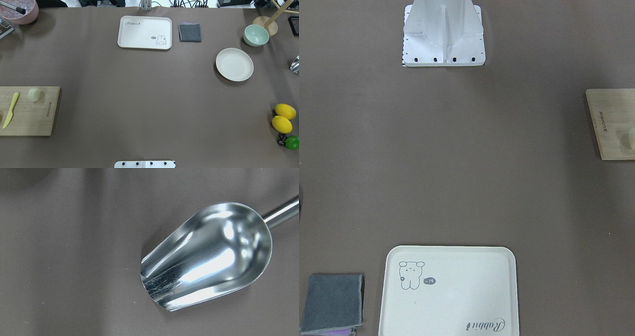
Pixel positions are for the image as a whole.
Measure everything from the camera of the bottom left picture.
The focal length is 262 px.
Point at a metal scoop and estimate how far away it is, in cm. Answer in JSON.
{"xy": [210, 254], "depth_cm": 30.1}
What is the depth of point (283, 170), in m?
0.32
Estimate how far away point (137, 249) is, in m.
0.32
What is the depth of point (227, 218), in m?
0.29
